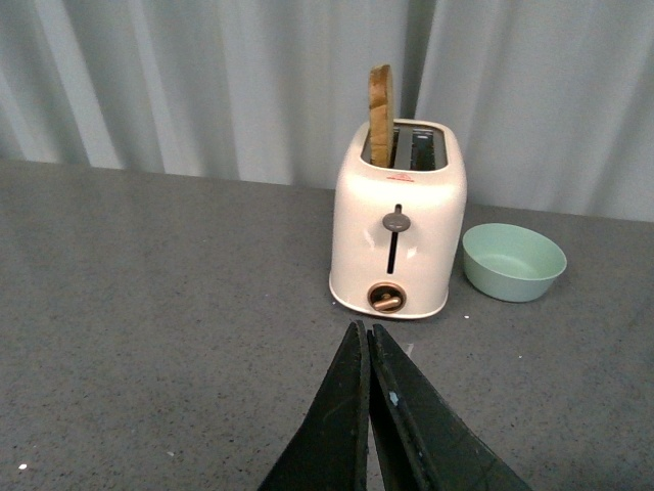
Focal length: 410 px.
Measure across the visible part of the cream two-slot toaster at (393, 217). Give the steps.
True size ≈ 12.0 cm
Opposite edges: (334, 210), (460, 226)
Size in pixels = sqrt((460 - 334)^2 + (226 - 210)^2) = 127 px
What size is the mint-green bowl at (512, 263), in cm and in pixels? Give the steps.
True size ≈ 11.6 cm
Opposite edges: (464, 262), (566, 262)
Size in pixels = 566 - 464 = 102 px
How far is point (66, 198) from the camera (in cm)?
69.4
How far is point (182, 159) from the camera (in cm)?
74.3
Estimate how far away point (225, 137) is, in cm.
72.5
